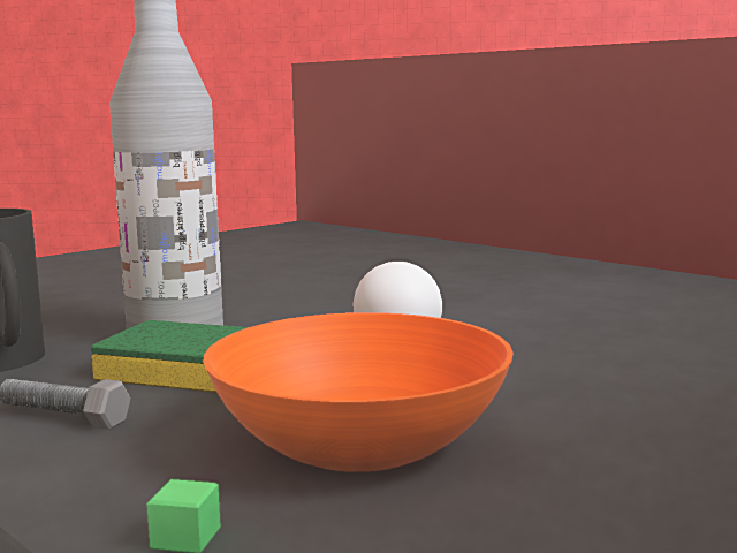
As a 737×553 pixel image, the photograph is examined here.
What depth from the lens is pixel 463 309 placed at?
2.553 feet

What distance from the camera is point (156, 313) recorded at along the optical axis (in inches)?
25.92

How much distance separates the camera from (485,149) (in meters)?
1.084

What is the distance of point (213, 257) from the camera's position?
675mm

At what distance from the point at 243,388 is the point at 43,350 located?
12.12 inches

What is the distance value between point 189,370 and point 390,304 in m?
0.148

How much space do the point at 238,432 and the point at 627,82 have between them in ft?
2.076

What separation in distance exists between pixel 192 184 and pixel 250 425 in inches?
10.73

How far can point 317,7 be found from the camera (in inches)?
110.60

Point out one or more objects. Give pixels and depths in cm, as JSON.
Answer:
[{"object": "bowl", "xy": [358, 372], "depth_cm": 53.7}, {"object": "bolt", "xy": [91, 402], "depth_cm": 50.2}, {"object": "cube", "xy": [183, 516], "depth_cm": 36.4}]

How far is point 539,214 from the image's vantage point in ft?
3.415

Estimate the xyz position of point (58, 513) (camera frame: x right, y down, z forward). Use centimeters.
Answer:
(-14.4, 11.0, 40.5)

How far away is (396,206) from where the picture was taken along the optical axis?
3.968 ft

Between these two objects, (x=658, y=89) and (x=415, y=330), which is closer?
(x=415, y=330)

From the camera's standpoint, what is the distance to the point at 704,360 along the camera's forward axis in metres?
0.620

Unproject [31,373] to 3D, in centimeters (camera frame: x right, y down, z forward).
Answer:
(-23.7, 6.9, 61.4)

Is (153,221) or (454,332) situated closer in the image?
(454,332)

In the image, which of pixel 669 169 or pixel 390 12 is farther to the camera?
pixel 390 12
